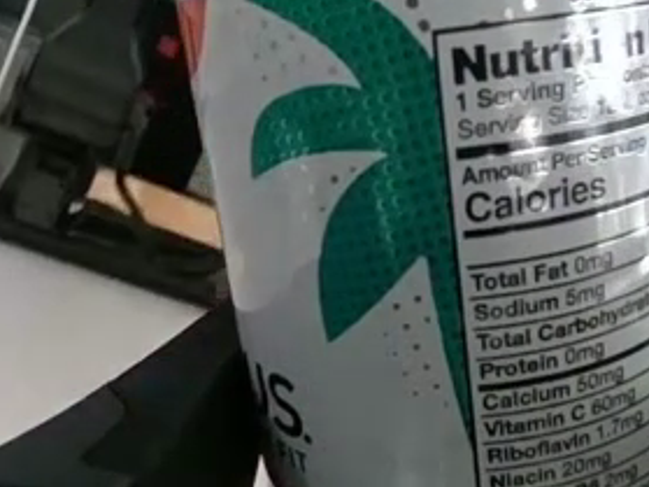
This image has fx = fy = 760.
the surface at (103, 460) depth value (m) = 0.063
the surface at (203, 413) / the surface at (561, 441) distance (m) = 0.034
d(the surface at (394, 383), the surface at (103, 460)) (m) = 0.026
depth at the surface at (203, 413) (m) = 0.075
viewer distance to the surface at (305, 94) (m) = 0.065
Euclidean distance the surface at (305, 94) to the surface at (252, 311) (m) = 0.025
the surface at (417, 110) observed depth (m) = 0.062
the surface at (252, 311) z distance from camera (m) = 0.078
